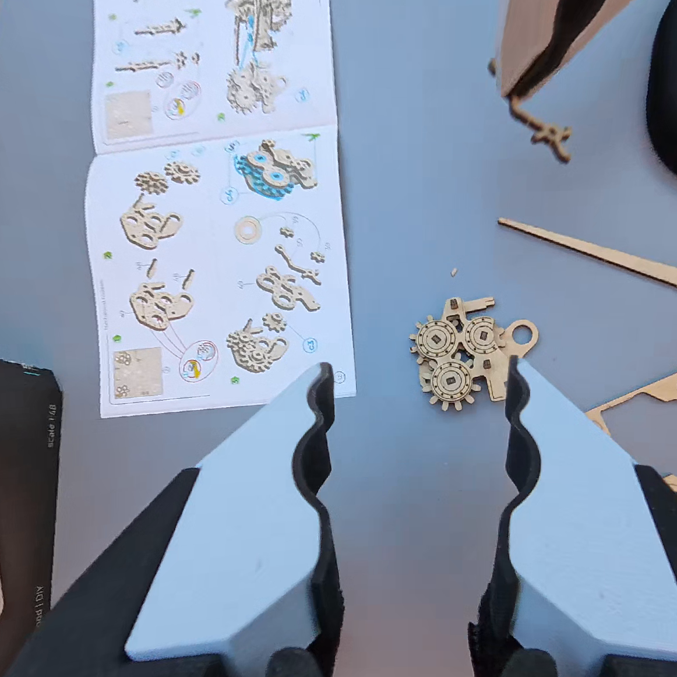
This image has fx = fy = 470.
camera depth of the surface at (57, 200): 12.5 inches
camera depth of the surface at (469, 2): 11.1 inches
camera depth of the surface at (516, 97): 7.2 inches
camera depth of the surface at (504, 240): 9.6 inches
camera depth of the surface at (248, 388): 10.3 inches
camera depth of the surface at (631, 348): 8.5 inches
